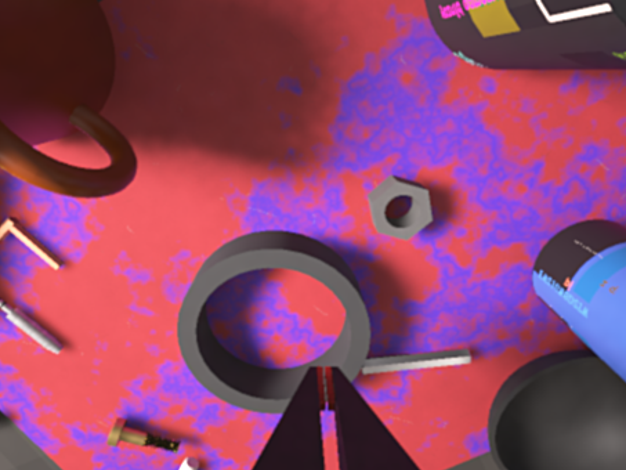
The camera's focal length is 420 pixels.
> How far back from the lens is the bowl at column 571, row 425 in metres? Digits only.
0.256
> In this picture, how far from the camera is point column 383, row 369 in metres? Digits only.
0.235
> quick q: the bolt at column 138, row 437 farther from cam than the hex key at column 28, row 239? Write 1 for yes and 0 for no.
1
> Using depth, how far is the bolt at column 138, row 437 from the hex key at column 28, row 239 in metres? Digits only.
0.130
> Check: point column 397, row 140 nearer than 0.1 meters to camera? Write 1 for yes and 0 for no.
0
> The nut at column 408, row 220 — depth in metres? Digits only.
0.202
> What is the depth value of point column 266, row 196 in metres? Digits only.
0.203
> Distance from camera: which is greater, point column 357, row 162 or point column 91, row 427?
point column 91, row 427
